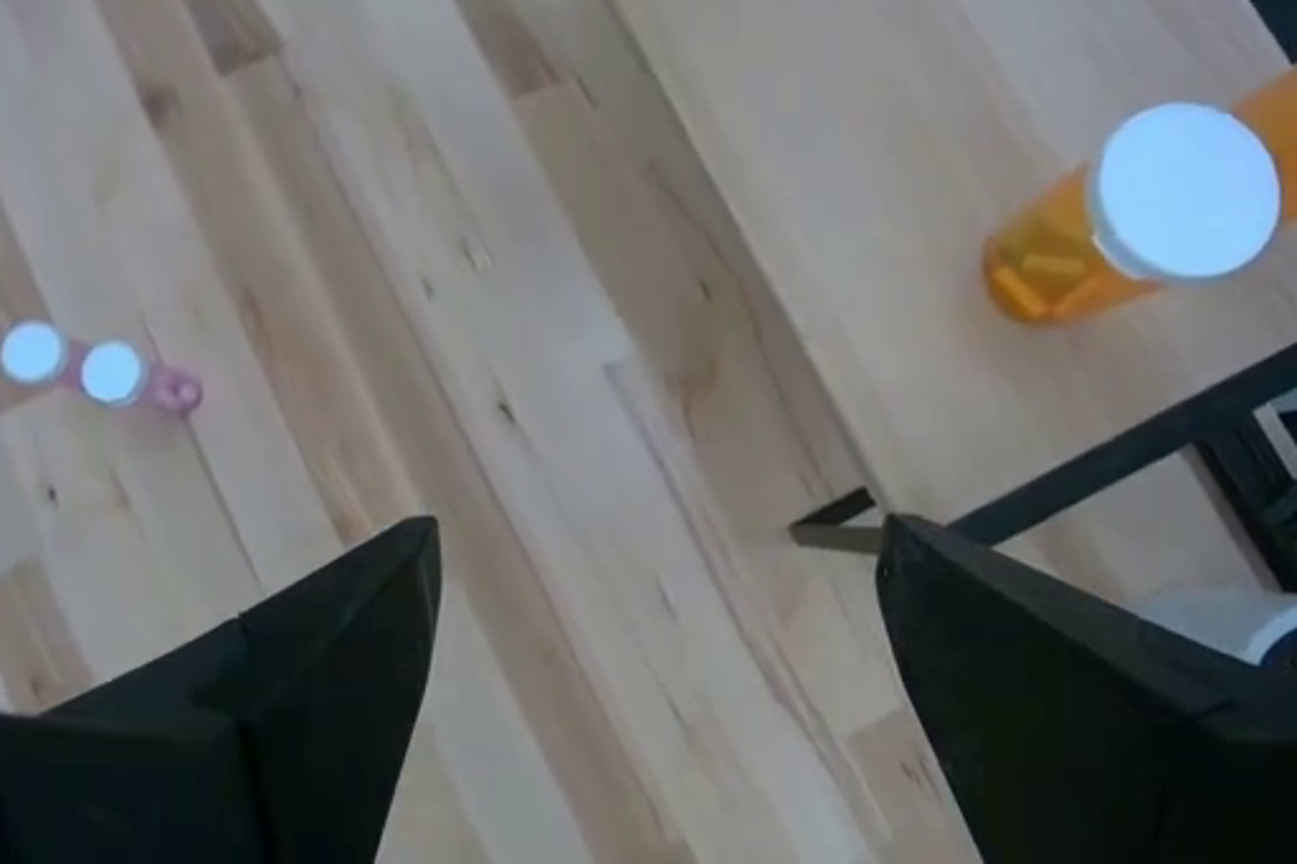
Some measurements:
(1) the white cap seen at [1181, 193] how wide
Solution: The real width of the white cap seen at [1181, 193] is roughly 4.7cm.
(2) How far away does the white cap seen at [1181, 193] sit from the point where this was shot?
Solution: From the viewpoint of this photo, the white cap seen at [1181, 193] is 20.2cm away.
